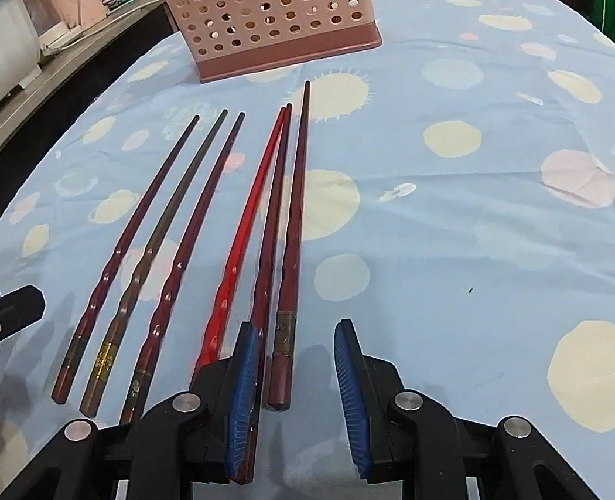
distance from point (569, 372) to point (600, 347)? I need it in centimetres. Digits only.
1.9
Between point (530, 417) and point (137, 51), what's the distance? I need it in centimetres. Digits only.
87.2
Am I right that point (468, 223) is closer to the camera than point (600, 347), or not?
no
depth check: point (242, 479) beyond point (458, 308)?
no
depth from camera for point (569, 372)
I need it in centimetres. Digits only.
10.5
